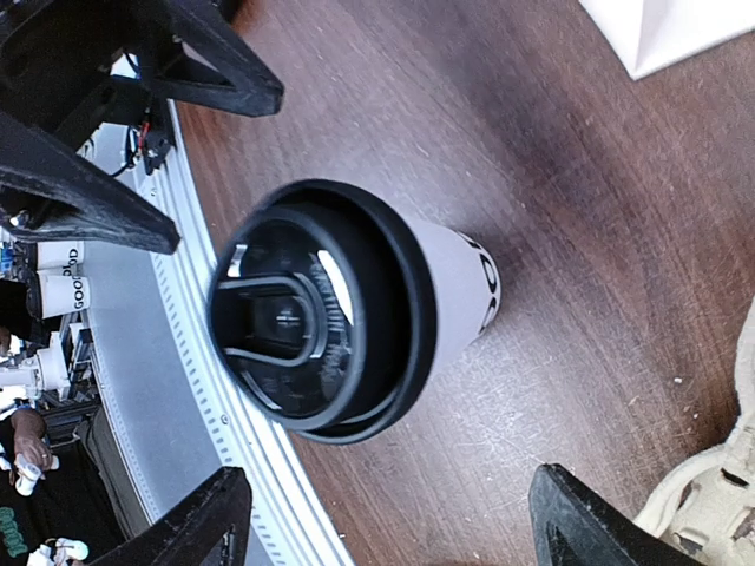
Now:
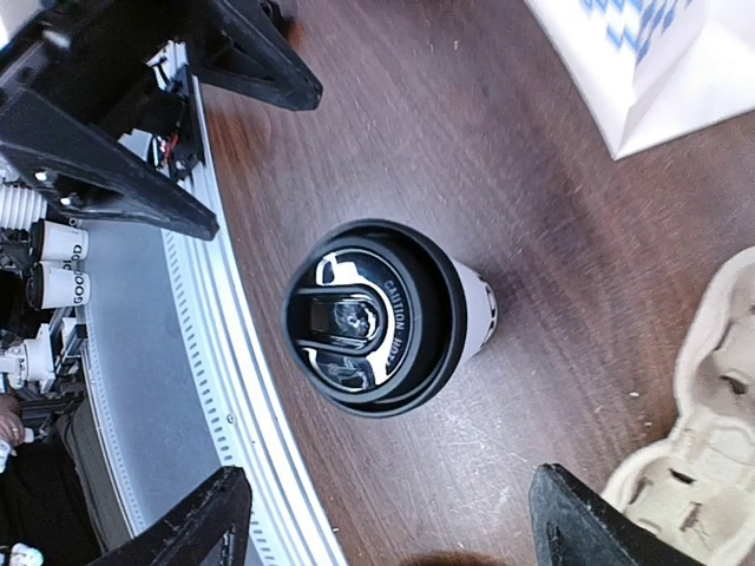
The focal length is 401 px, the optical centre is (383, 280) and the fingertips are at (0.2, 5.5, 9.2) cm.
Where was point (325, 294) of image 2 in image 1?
[249, 287]
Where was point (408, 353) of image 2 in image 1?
[352, 362]
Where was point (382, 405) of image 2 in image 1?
[344, 426]
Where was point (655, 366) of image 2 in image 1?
[703, 343]
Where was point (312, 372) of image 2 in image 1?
[248, 388]
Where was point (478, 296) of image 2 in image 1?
[466, 269]
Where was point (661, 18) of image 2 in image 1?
out of view
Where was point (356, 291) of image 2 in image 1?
[281, 282]
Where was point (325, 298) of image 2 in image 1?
[249, 292]
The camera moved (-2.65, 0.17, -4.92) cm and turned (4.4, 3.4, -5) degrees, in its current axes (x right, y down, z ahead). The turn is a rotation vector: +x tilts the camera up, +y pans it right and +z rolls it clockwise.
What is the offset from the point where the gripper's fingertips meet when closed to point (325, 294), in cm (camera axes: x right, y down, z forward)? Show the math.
Match in image 1: (249, 287)
Lens distortion: small
Without the rotation = (249, 287) rotated by (-4.4, -3.4, 5) degrees = (220, 305)
Shift in x = 220 - 325 = -105 px
Pixels from centre = 220 - 383 = -163 px
Depth = (focal length × move right - pixels from centre × move ahead) / shift = (401 × (-2.65) - (-163) × (-4.92)) / (-105) = (-1062.65 - 801.96) / (-105) = -1864.61 / (-105) = 17.8 cm
Right of the camera = (x - centre x) × depth / focal length = (325 - 383) × 17.8 / 401 = -2.6 cm
Down from the camera = (y - centre y) × depth / focal length = (294 - 280) × 17.8 / 401 = 0.6 cm
Offset = (right, down, depth) - fingertips = (-2.6, 0.6, 17.8) - (0.2, 5.5, 9.2) = (-2.8, -4.9, 8.6) cm
Between the fingers? no
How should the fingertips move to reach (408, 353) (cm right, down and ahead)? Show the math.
Match in image 1: (352, 362)
Lens distortion: small
Without the rotation = (352, 362) rotated by (-4.4, -3.4, 5) degrees = (319, 391)
Shift in x = 319 - 408 = -89 px
Pixels from centre = 319 - 383 = -64 px
Depth = (focal length × move right - pixels from centre × move ahead) / shift = (401 × (-2.65) - (-64) × (-4.92)) / (-89) = (-1062.65 - 314.88) / (-89) = -1377.53 / (-89) = 15.5 cm
Right of the camera = (x - centre x) × depth / focal length = (408 - 383) × 15.5 / 401 = 1.0 cm
Down from the camera = (y - centre y) × depth / focal length = (353 - 280) × 15.5 / 401 = 2.8 cm
Offset = (right, down, depth) - fingertips = (1.0, 2.8, 15.5) - (0.2, 5.5, 9.2) = (0.8, -2.7, 6.3) cm
Between the fingers? no
